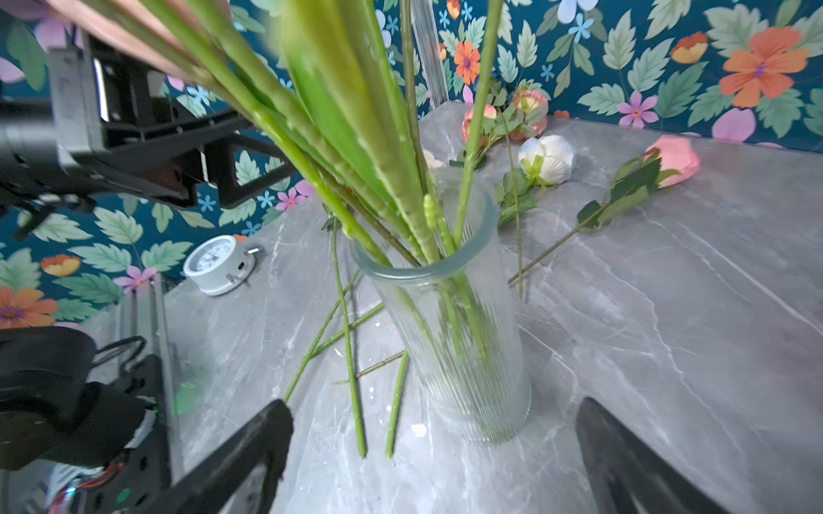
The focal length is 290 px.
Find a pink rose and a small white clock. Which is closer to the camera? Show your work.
Pink rose: pixel (678, 157), depth ≈ 32.8 cm
Small white clock: pixel (218, 264), depth ≈ 43.7 cm
Comparison: 32.8 < 43.7
Answer: pink rose
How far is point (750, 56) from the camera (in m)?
0.347
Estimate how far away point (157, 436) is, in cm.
31.1
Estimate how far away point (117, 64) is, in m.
0.145
